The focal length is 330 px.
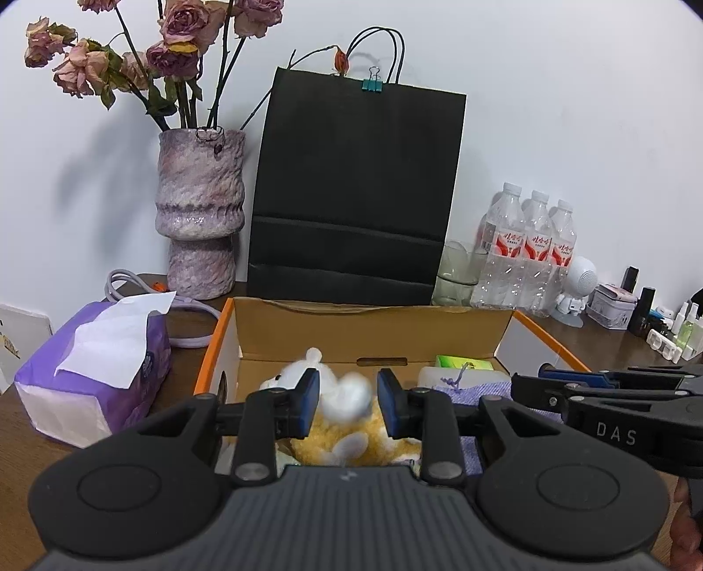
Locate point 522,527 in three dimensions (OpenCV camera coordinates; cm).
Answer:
(2.9, 3.9, 3.9)

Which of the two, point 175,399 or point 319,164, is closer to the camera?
point 175,399

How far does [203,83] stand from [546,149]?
0.61m

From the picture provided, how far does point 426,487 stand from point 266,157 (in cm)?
40.3

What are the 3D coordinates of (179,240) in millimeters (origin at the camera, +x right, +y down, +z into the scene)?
(-237, -75, 411)

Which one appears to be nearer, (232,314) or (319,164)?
(232,314)

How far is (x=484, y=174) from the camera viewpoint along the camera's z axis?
0.51 meters

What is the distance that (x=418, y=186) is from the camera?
399 mm

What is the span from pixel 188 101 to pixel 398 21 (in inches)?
13.92

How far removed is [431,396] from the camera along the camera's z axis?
10.0cm

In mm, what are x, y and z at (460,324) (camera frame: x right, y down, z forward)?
(126, 34, 361)

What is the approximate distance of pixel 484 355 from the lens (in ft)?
1.27

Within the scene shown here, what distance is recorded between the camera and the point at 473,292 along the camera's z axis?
0.53 meters

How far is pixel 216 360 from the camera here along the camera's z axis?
22.3 cm

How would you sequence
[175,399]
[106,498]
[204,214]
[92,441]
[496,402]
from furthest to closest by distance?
[204,214], [175,399], [92,441], [496,402], [106,498]

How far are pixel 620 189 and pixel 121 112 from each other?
3.341 ft

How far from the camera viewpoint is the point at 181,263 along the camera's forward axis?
423mm

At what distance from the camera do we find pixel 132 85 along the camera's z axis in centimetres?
28.2

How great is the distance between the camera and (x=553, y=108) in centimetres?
45.1

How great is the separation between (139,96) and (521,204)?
63.2cm

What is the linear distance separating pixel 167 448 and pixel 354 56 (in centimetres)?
54.7

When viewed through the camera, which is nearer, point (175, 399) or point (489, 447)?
point (489, 447)

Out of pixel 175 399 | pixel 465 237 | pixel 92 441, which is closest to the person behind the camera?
pixel 92 441
